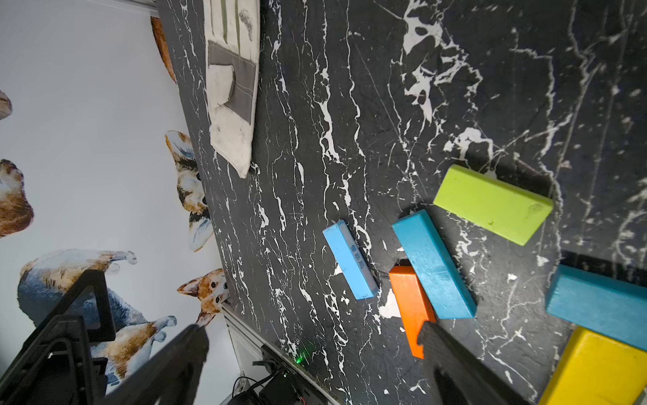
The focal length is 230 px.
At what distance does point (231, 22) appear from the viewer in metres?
0.288

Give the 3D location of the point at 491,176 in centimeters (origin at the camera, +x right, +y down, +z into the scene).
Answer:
(12.8, -1.9, 16.3)

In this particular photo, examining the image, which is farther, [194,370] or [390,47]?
[390,47]

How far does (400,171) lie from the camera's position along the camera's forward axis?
0.206m

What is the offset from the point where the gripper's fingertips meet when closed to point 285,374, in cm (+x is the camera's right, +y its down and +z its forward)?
(-5.9, 27.6, 37.5)

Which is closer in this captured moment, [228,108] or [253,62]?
[253,62]

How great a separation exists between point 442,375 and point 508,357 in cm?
16.5

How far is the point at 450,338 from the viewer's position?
0.083m

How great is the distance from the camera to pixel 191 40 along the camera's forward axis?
0.390 m

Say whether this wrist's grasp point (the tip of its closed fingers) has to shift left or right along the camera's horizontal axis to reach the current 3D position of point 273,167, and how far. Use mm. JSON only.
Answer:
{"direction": "left", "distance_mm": 60}

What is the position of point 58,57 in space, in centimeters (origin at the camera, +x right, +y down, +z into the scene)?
(-45.9, -24.9, 40.5)

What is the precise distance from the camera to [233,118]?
35.8cm

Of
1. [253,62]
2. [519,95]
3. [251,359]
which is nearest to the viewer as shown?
[519,95]

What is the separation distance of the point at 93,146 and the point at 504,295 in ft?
2.211

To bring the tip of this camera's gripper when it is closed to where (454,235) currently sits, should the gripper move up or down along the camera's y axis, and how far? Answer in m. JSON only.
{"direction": "up", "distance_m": 0.027}

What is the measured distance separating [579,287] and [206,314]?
745 millimetres

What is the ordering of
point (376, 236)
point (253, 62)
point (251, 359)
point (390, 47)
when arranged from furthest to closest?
point (251, 359)
point (253, 62)
point (376, 236)
point (390, 47)

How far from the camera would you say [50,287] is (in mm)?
431

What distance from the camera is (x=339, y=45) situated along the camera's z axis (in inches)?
8.32

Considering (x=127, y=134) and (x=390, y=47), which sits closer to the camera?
(x=390, y=47)

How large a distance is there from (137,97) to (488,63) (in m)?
0.620

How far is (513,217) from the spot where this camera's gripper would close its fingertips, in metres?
0.148

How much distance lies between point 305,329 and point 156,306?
1.357ft

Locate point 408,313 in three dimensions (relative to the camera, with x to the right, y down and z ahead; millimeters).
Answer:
(94, 100, 224)

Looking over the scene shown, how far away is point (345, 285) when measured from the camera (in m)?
0.297

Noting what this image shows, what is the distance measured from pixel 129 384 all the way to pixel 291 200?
0.877 ft

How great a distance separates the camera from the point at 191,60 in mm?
408
